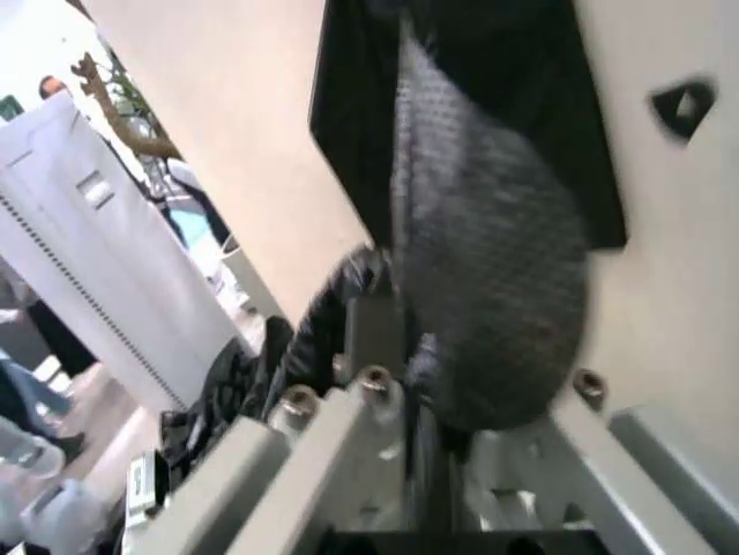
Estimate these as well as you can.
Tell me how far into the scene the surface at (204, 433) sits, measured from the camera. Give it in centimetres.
That's 105.4 cm.

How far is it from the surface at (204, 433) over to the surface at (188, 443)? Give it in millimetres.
About 62 mm, straight-line.

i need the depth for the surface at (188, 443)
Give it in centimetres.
The camera is 106.9 cm from the surface at (188, 443).

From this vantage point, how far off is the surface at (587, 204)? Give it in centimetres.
38.8 cm from the camera.

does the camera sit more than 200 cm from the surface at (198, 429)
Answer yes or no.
No.

